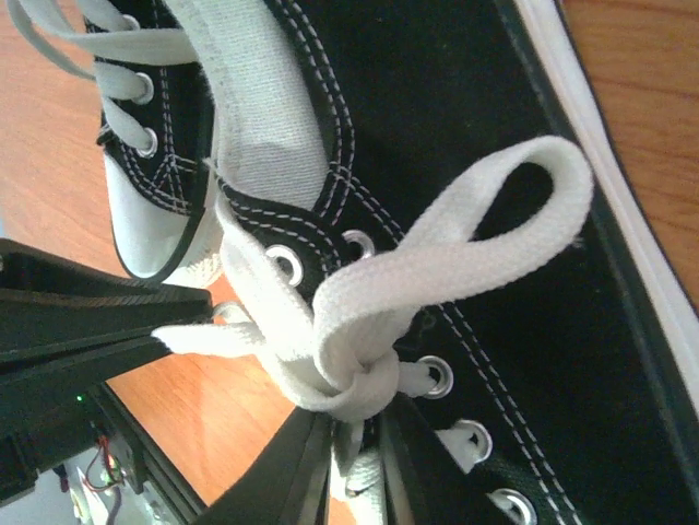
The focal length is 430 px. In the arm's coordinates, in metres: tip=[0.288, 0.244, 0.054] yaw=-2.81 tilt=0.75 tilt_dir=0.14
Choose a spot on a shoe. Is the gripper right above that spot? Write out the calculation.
Shoe: at (435, 265)
Spot straight below the gripper: (354, 413)
Offset right in the image ≈ 0.020 m
Offset up in the image ≈ 0.041 m
Image right, in the arm's axes = (cos(yaw), sin(yaw)) = (cos(-2.81), sin(-2.81)) = (-0.946, -0.326)
Image up, in the arm's axes = (-sin(yaw), cos(yaw)) = (0.326, -0.946)
Move = offset right × image right + offset up × image up = 0.020 × (-0.946, -0.326) + 0.041 × (0.326, -0.946) = (-0.006, -0.045) m
Target = tip + move = (0.288, 0.244) + (-0.006, -0.045) = (0.282, 0.199) m
Distance to move = √((-0.006)² + (-0.045)²) = 0.045 m
Lined up (within 0.02 m)? 0.045 ≥ 0.02, so no
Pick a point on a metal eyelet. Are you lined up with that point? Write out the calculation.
Metal eyelet: at (277, 252)
Spot straight below the gripper: (354, 413)
Offset right in the image ≈ -0.022 m
Offset up in the image ≈ 0.033 m
Image right, in the arm's axes = (cos(yaw), sin(yaw)) = (cos(-2.81), sin(-2.81)) = (-0.946, -0.326)
Image up, in the arm's axes = (-sin(yaw), cos(yaw)) = (0.326, -0.946)
Move = offset right × image right + offset up × image up = -0.022 × (-0.946, -0.326) + 0.033 × (0.326, -0.946) = (0.032, -0.024) m
Target = tip + move = (0.288, 0.244) + (0.032, -0.024) = (0.320, 0.220) m
Distance to move = √(0.032² + (-0.024)²) = 0.040 m
Lined up (within 0.02 m)? 0.040 ≥ 0.02, so no
